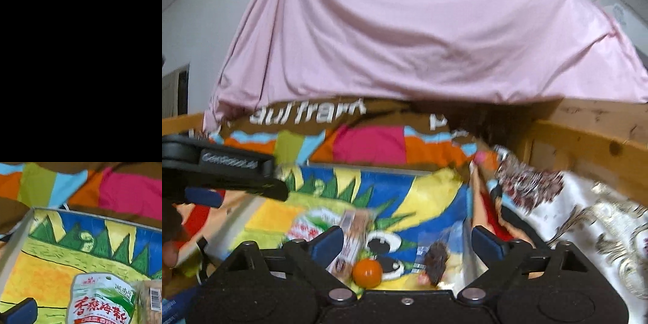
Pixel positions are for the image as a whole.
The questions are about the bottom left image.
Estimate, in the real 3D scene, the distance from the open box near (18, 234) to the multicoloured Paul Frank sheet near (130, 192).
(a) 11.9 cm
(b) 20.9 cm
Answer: b
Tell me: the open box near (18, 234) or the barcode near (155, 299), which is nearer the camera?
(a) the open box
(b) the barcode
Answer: b
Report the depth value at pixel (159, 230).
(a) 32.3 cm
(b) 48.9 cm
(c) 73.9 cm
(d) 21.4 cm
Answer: a
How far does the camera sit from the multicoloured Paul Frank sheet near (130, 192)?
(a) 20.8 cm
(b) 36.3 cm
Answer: b
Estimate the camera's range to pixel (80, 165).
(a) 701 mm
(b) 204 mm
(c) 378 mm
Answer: c
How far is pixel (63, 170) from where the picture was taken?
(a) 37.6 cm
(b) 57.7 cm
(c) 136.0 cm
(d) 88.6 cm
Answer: a
